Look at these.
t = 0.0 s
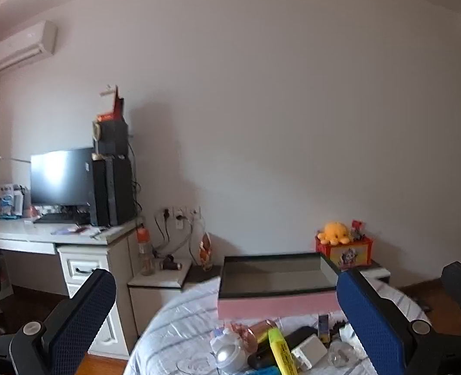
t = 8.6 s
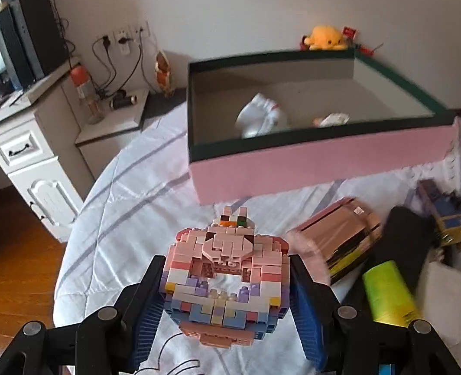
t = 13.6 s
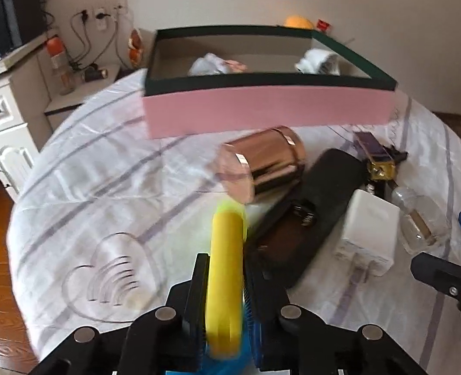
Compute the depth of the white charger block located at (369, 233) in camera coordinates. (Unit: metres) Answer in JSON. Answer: {"value_m": 0.15}
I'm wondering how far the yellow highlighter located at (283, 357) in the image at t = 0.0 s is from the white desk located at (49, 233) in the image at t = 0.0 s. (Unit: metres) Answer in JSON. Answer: {"value_m": 1.34}
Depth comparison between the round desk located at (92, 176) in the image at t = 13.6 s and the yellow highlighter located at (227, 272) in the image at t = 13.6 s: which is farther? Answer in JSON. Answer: {"value": "round desk"}
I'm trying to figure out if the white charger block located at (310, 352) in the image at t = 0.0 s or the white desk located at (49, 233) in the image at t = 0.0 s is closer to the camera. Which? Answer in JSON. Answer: {"value": "white charger block"}
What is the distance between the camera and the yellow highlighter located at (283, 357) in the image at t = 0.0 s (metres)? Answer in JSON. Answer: {"value_m": 0.33}
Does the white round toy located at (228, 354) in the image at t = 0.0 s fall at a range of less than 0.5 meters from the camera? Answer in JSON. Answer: {"value": true}
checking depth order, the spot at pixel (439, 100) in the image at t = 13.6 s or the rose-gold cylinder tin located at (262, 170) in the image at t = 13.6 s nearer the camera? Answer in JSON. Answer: {"value": "rose-gold cylinder tin located at (262, 170) in the image at t = 13.6 s"}
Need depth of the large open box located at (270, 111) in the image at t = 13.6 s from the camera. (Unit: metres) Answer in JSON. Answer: {"value_m": 0.25}
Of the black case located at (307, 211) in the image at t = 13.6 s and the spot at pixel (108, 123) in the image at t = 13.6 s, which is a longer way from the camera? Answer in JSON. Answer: {"value": "spot at pixel (108, 123) in the image at t = 13.6 s"}
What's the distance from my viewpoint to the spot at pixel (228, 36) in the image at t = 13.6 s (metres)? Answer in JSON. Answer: {"value_m": 0.39}
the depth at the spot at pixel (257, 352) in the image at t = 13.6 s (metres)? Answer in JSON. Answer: {"value_m": 0.06}
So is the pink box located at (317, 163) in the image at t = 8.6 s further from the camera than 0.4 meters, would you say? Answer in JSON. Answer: {"value": false}
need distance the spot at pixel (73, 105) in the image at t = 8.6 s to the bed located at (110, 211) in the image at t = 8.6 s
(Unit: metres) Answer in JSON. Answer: {"value_m": 0.98}
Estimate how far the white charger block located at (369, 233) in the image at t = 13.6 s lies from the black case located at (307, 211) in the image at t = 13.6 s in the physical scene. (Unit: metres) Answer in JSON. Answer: {"value_m": 0.04}
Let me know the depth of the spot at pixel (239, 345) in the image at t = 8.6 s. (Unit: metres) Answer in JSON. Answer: {"value_m": 0.14}
